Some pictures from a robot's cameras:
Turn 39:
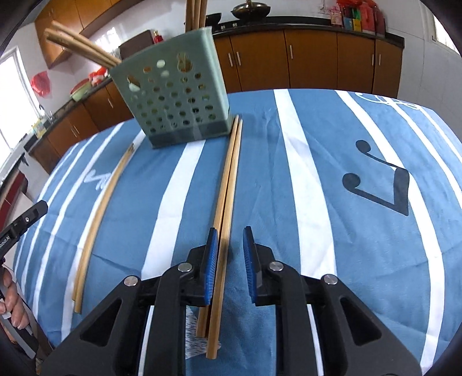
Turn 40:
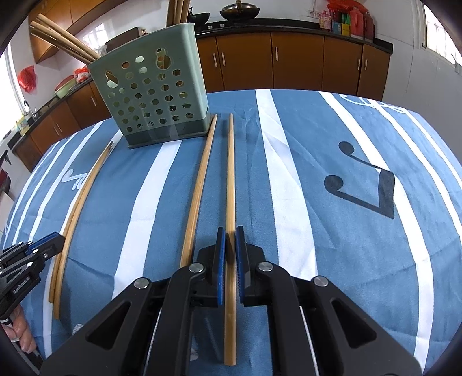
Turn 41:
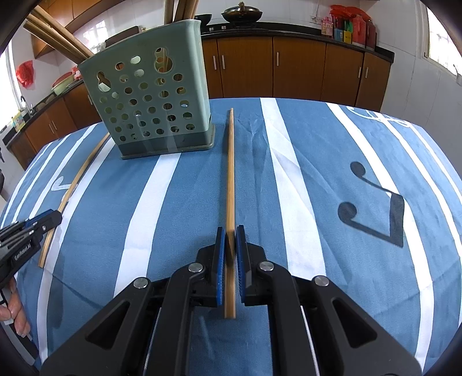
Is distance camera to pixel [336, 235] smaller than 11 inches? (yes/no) Yes.
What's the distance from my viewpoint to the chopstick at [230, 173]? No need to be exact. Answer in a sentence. The chopstick at [230, 173] lies at roughly 7 inches from the camera.
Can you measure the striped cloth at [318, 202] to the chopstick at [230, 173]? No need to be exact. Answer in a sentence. The Euclidean distance from the striped cloth at [318, 202] to the chopstick at [230, 173] measures 3 inches.
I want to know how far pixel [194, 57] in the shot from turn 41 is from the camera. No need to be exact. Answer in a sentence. Pixel [194, 57] in the shot from turn 41 has a depth from the camera of 5 inches.
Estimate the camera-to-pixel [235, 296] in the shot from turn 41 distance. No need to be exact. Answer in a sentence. The distance from the camera to pixel [235, 296] in the shot from turn 41 is 4 inches.
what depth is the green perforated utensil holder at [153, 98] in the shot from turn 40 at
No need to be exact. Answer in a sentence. The green perforated utensil holder at [153, 98] in the shot from turn 40 has a depth from the camera of 7 inches.
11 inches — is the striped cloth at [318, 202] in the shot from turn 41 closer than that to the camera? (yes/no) Yes.
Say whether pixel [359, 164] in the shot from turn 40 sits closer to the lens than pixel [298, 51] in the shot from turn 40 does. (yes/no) Yes.
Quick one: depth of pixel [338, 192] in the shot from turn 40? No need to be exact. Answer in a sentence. The z-distance from the camera to pixel [338, 192] in the shot from turn 40 is 6 inches.
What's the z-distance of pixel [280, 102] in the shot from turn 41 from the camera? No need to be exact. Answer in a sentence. Pixel [280, 102] in the shot from turn 41 sits 11 inches from the camera.
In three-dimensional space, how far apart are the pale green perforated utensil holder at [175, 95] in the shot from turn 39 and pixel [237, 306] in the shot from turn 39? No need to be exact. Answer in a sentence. The straight-line distance between the pale green perforated utensil holder at [175, 95] in the shot from turn 39 and pixel [237, 306] in the shot from turn 39 is 9 inches.
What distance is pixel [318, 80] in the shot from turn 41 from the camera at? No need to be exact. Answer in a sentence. Pixel [318, 80] in the shot from turn 41 sits 42 inches from the camera.
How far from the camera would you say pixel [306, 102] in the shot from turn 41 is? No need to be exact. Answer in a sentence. Pixel [306, 102] in the shot from turn 41 lies at roughly 11 inches from the camera.
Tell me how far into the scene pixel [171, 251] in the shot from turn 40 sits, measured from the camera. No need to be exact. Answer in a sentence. Measured from the camera, pixel [171, 251] in the shot from turn 40 is 5 inches away.
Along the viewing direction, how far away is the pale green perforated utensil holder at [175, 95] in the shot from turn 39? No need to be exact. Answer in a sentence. Measured from the camera, the pale green perforated utensil holder at [175, 95] in the shot from turn 39 is 7 inches away.
